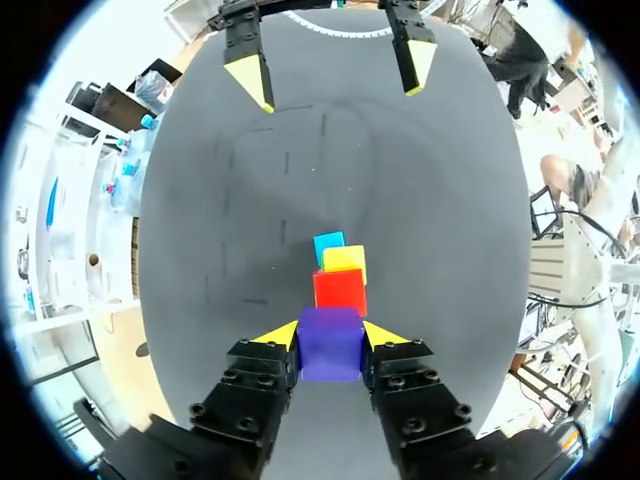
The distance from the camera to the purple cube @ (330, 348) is 8.4cm.
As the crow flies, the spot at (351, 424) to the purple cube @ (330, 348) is 28.3cm.
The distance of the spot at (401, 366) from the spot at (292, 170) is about 24.3cm.
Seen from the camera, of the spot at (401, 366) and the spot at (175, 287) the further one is the spot at (175, 287).
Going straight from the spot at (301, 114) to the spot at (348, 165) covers 10.5cm.
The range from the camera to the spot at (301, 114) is 25.2cm.
